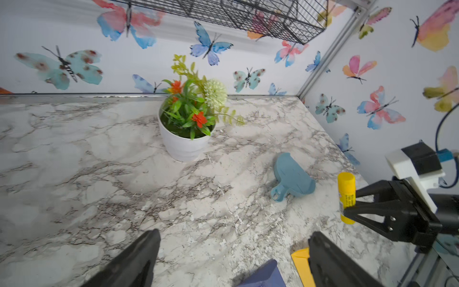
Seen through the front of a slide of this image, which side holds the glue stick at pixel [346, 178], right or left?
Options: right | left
right
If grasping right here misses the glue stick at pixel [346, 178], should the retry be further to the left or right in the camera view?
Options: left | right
right
